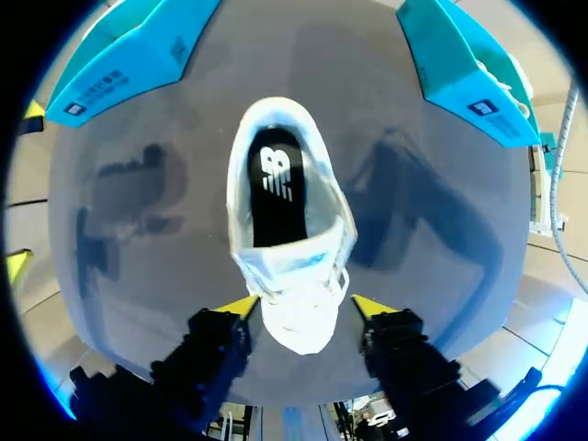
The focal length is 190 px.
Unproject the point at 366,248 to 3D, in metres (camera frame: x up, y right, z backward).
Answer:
(-0.031, 0.082, -0.259)

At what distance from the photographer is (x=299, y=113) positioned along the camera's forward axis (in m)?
0.120

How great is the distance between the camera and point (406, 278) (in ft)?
0.906

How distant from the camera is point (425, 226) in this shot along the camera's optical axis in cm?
26.9

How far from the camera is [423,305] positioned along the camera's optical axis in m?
0.291

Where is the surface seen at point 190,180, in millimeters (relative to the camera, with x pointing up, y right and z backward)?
(60, -153, -216)

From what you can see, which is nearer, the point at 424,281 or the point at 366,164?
the point at 366,164

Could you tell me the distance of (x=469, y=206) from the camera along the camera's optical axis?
0.920ft

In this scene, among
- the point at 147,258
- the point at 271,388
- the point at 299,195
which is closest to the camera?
the point at 299,195

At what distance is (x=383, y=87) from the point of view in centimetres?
23.1

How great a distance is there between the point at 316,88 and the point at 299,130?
0.476 ft

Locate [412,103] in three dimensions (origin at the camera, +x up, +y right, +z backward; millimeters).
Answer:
(205, 177, -240)

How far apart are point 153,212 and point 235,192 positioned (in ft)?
0.572

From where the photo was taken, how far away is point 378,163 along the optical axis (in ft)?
0.806

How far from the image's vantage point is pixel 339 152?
0.237m

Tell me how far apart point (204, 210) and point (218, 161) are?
0.217 ft

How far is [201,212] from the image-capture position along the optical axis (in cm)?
22.4

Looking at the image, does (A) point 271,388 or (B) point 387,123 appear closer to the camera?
(B) point 387,123

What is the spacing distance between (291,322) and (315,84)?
30.3 centimetres

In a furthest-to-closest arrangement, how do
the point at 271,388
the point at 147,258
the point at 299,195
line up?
the point at 271,388 → the point at 147,258 → the point at 299,195

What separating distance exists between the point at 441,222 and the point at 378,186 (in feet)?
0.468

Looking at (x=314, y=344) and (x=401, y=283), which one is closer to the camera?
(x=314, y=344)

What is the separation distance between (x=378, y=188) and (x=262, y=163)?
15.7 centimetres
